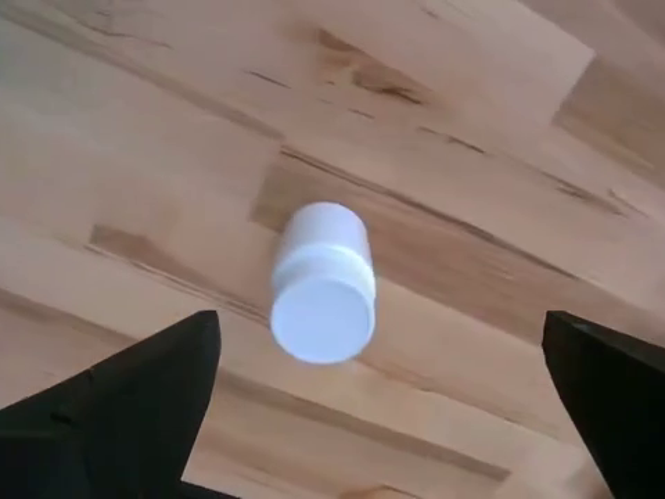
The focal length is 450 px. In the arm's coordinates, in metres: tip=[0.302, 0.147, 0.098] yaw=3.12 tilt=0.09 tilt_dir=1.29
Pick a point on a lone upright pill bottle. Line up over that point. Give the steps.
Lone upright pill bottle: pixel (320, 283)
Spot straight below the gripper: (375, 188)
Error right in the image ~ -0.020 m
Error up in the image ~ -0.009 m
Image right, in the arm's axes = (cos(yaw), sin(yaw)) = (cos(3.12), sin(3.12)) = (-1.000, 0.022)
Image up, in the arm's axes = (-sin(yaw), cos(yaw)) = (-0.022, -1.000)
Move = error right * image right + error up * image up = -0.020 * (-1.000, 0.022) + (-0.009) * (-0.022, -1.000) = (0.020, 0.009) m
New position = tip + move = (0.302, 0.147) + (0.020, 0.009) = (0.322, 0.156) m
Distance to move = sqrt(0.020**2 + 0.009**2) = 0.022 m
Lined up before moving (within 0.02 m)? 0.022 >= 0.02, so no
